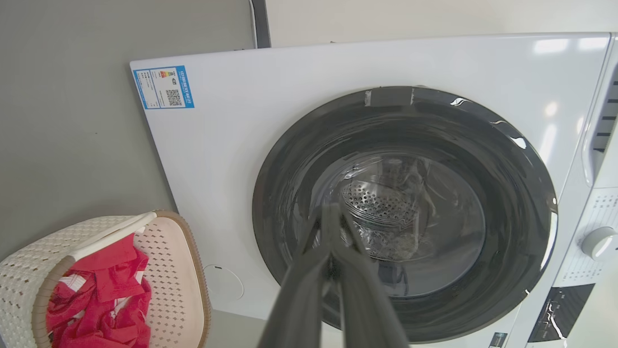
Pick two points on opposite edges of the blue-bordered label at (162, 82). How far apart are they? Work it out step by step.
Physical size ≈ 6.6 cm
Edge pixels: (161, 67), (165, 108)
Size in pixels = √((165 − 161)² + (108 − 67)²) = 41 px
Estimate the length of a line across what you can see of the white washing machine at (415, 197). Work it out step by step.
Physical size ≈ 51.8 cm
Edge pixels: (411, 40), (419, 342)
Size in pixels = √((419 − 411)² + (342 − 40)²) = 302 px
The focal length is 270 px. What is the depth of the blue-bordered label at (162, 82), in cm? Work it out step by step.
Depth = focal length × physical size / size in pixels = 270 × 6.6 / 41 = 43.5 cm
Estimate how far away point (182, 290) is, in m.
0.494
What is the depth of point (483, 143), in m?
0.390
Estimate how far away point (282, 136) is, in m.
0.440
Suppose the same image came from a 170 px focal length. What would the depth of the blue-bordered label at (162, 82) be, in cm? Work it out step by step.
Depth = focal length × physical size / size in pixels = 170 × 6.6 / 41 = 27.4 cm
